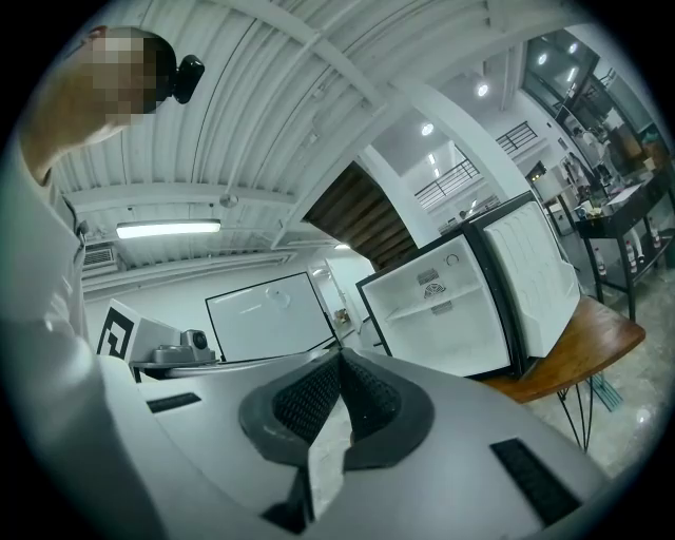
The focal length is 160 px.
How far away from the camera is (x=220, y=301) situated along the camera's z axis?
1349 mm

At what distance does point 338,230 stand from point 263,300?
1.892m

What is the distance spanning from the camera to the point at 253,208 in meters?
2.022

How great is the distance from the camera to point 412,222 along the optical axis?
4.737 ft

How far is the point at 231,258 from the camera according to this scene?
250.0cm

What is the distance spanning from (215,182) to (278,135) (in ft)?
2.935

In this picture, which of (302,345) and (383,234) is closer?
(302,345)

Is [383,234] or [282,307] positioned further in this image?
[383,234]

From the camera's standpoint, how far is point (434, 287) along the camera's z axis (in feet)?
1.939

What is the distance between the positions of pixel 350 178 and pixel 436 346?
2220 millimetres

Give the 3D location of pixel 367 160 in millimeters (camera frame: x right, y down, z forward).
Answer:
(321, -1286, 1624)

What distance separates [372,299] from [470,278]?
37.9 cm

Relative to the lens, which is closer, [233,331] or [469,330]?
[469,330]

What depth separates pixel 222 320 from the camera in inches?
51.00

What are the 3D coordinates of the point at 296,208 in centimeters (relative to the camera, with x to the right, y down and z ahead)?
(-61.8, -90.3, 215.3)

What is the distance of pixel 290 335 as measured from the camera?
1.584 metres

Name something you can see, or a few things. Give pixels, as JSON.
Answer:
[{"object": "shelf", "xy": [417, 307]}]

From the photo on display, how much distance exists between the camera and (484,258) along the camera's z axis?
0.300m
